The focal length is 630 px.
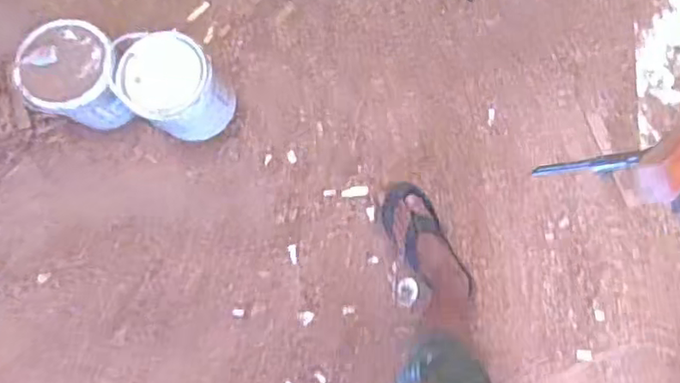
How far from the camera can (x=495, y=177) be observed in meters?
1.440

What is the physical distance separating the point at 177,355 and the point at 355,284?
423 mm

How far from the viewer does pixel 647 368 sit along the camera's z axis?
131.4 cm

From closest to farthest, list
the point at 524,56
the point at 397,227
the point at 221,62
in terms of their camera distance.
the point at 397,227 → the point at 524,56 → the point at 221,62

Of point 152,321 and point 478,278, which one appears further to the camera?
point 152,321

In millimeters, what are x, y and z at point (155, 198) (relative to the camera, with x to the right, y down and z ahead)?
(-419, 11, 1587)

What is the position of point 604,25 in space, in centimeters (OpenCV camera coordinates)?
(66.9, -42.0, 148.5)

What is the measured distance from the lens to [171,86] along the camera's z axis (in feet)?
4.652

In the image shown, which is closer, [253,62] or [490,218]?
[490,218]

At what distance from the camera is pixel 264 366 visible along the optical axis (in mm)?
1477

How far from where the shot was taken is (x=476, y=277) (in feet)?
4.626

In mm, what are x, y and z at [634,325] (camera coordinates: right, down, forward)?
(646, 295, 1332)

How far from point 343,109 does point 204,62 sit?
33.5cm

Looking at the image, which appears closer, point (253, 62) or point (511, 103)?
point (511, 103)

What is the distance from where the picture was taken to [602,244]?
136.5 centimetres

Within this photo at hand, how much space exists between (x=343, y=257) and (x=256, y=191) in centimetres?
26.1

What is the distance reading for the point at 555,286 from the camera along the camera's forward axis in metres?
1.369

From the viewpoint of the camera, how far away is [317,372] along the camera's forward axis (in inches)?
56.70

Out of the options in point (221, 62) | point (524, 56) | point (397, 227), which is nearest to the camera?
point (397, 227)

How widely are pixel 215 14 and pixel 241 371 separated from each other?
34.43 inches

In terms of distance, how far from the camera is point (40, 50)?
4.742ft

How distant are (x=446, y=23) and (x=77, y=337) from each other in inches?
44.34

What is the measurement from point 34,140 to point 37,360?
50.5 cm
